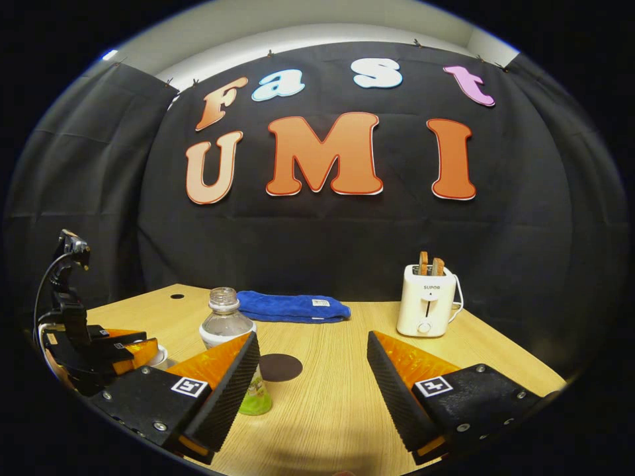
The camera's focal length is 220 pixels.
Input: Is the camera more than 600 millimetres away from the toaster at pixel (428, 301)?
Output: no
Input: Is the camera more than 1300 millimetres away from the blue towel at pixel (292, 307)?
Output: no
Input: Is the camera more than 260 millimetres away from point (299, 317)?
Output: yes
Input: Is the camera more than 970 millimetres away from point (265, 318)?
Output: no
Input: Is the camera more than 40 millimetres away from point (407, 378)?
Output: yes
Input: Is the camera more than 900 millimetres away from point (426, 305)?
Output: no
